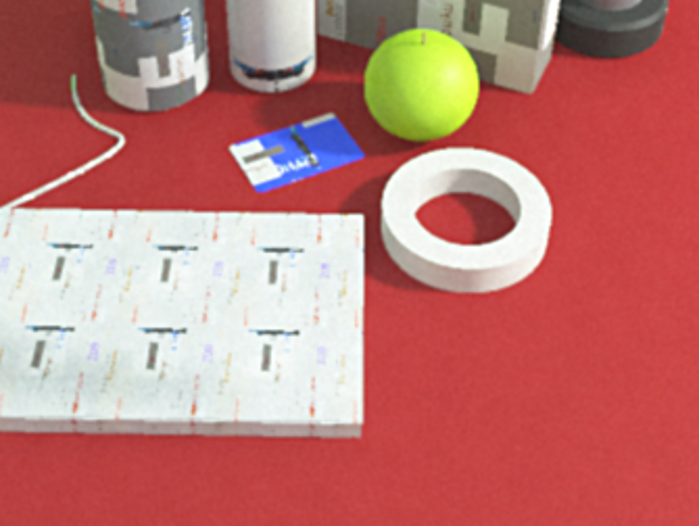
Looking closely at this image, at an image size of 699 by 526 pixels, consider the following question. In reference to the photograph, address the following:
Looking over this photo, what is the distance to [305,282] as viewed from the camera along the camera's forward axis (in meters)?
0.85

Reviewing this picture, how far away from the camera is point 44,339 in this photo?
2.668ft

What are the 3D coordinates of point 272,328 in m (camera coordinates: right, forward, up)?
(-0.049, 0.821, -0.041)

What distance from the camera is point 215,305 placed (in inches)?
32.80

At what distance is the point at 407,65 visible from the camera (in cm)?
90.9

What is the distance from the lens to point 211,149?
95.3 cm

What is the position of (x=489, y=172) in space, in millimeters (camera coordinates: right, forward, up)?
(99, 906, 64)

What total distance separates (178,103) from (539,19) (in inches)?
11.01

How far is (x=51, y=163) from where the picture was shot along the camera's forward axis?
3.086 ft

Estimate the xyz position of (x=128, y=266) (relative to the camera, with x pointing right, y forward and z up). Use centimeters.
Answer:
(-14.6, 85.5, -0.2)

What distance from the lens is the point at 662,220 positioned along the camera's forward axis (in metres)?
0.91

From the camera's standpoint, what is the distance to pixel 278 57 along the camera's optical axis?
3.167 ft

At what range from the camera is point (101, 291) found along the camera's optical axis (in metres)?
0.84
